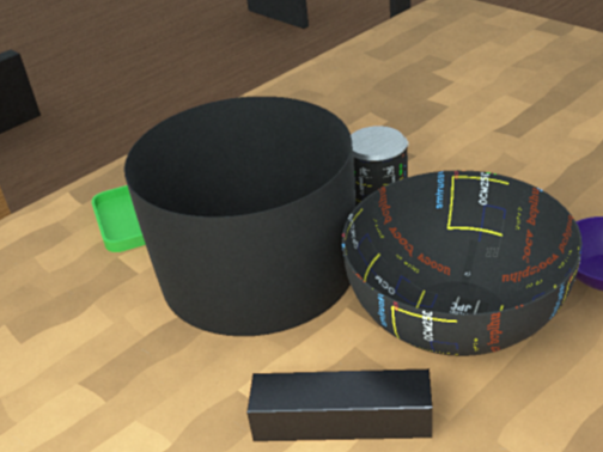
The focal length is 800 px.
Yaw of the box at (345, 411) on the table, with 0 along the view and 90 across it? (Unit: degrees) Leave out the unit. 82
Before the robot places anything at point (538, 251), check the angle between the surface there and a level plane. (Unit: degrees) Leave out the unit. 58
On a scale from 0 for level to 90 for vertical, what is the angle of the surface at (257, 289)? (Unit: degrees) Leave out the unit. 88
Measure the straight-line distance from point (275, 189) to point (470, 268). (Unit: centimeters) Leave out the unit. 27.3
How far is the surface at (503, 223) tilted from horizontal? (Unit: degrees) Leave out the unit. 65
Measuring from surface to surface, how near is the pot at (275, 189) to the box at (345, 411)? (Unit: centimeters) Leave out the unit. 9.2
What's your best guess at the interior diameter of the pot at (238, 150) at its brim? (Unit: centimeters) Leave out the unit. 23.8
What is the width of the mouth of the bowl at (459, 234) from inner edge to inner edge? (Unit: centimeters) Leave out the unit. 22.8
